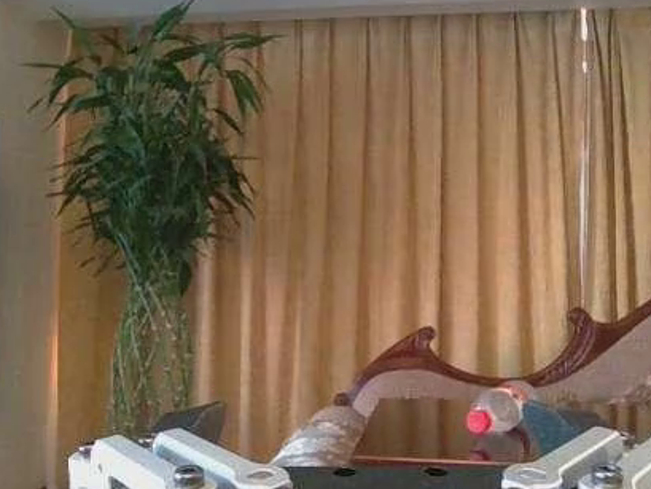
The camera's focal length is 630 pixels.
distance from camera to the surface at (621,24)?
Options: 9 ft | 19 ft
9 ft
Please tell me the depth of the surface at (77,262) as seen from the camera.
Options: 20 ft | 10 ft
10 ft
nearer the camera? the surface at (322,207) or the surface at (137,394)
Options: the surface at (322,207) | the surface at (137,394)
the surface at (137,394)
Camera distance of the surface at (18,343)?
Options: 18 ft | 9 ft | 36 ft
9 ft
Estimate the camera's range to the surface at (637,177).
Options: 30 ft | 9 ft | 16 ft
9 ft
how far apart the surface at (621,24) and the surface at (137,394)
Options: 30 ft | 9 ft | 16 ft
9 ft
